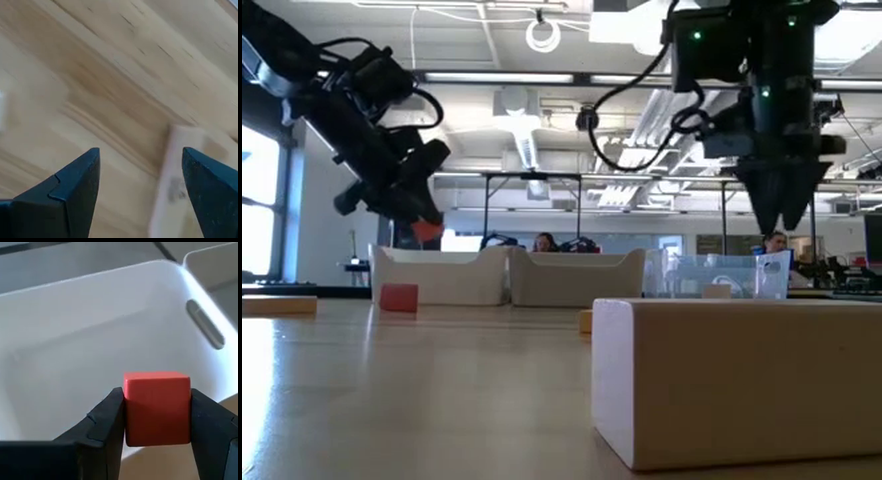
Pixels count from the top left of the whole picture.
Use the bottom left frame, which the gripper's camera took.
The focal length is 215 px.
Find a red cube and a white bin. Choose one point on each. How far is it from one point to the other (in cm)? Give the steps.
Red cube: pixel (157, 407), depth ≈ 9.3 cm
White bin: pixel (88, 341), depth ≈ 23.4 cm
Gap in the image plane ≈ 7.4 cm
Depth gap = 23.4 − 9.3 = 14.1 cm
Total distance = √(gap in the image plane² + depth gap²) = √(7.4² + 14.1²) = 15.9 cm
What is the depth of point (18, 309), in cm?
16.5
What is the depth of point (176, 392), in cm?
9.3
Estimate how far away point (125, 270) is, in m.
0.190
